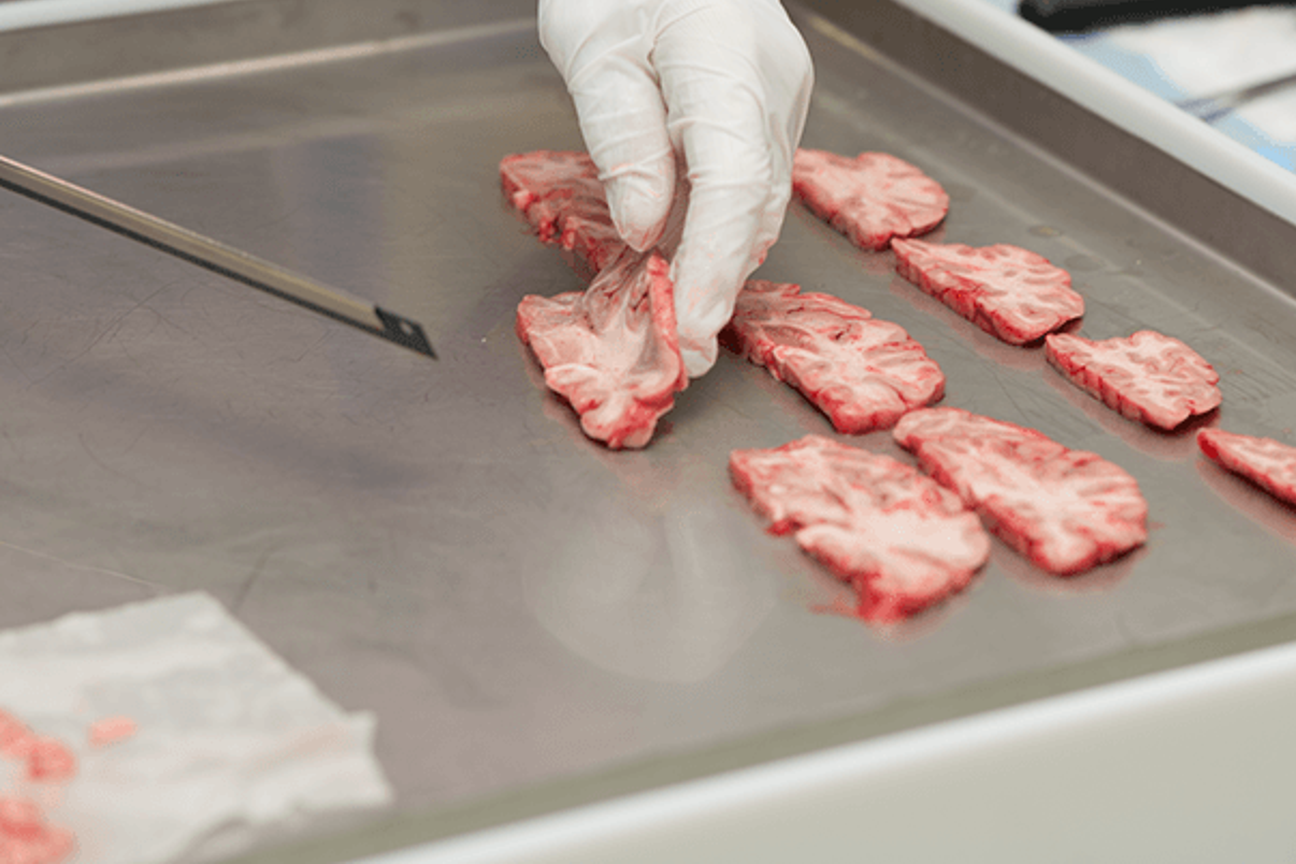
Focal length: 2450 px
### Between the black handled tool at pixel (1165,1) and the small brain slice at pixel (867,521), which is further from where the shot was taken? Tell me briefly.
The black handled tool is further.

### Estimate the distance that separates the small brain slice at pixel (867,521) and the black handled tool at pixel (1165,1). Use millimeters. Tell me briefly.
It comes to 409 mm.

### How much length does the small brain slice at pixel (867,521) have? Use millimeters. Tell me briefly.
close to 77 mm

